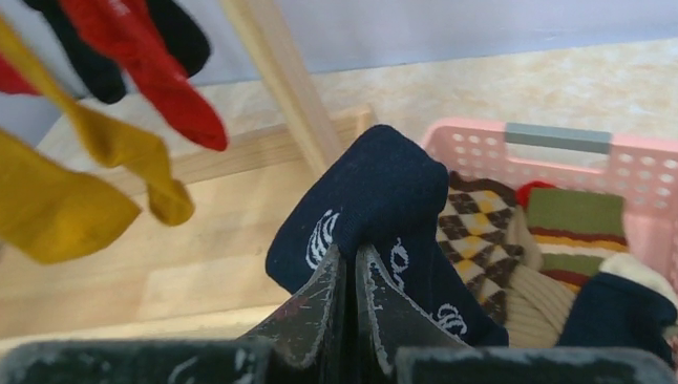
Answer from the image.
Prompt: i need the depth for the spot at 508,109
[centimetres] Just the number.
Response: 48.8

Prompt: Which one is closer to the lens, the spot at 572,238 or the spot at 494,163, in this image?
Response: spot at 572,238

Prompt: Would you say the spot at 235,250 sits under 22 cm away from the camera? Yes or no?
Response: no

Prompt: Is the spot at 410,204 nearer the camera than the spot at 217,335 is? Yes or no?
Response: yes

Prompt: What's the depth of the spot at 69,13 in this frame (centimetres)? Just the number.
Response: 34.8

